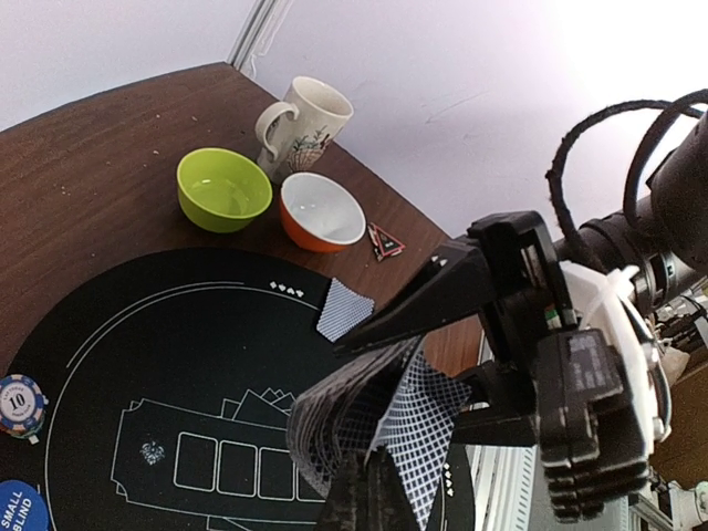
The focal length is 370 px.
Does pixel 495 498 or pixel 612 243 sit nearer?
pixel 612 243

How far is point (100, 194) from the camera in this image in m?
0.33

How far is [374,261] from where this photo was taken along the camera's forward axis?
1.757 ft

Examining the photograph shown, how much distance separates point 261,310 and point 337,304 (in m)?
0.10

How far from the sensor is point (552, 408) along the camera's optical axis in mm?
71

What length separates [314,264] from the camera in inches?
18.26

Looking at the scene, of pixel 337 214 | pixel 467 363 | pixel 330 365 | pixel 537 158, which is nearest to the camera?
pixel 330 365

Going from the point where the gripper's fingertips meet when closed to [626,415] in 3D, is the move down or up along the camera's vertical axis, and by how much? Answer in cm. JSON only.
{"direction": "up", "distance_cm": 2.3}

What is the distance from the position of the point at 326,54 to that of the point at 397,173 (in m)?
0.28

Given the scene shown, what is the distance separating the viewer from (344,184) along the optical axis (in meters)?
0.61

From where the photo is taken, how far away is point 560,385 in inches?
3.06

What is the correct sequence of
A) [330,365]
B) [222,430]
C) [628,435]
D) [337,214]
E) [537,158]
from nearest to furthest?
1. [628,435]
2. [222,430]
3. [330,365]
4. [337,214]
5. [537,158]

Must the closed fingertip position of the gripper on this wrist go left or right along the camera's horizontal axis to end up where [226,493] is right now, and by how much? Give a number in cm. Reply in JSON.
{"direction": "left", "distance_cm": 11.3}

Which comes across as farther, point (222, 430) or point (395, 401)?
point (222, 430)

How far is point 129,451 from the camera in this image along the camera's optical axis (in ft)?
0.75

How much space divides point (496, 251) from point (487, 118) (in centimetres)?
57.1

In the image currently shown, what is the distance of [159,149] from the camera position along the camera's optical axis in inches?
16.52

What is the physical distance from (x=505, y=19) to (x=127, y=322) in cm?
69.9

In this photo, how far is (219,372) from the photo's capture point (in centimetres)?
31.3

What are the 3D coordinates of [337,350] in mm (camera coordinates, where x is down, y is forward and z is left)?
(33, 165, 12)

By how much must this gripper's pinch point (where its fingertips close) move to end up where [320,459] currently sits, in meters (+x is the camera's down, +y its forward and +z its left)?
(0.010, 0.022, 0.016)

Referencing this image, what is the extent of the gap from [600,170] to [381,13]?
0.50 m

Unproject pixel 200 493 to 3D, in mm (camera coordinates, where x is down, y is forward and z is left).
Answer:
(171, 240, 129)

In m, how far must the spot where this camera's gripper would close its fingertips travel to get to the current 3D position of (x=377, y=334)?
0.07

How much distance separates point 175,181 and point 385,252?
0.31 m

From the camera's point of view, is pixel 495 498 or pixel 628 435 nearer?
pixel 628 435

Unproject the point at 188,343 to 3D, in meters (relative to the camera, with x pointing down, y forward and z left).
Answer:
(0.060, 0.311, 0.161)
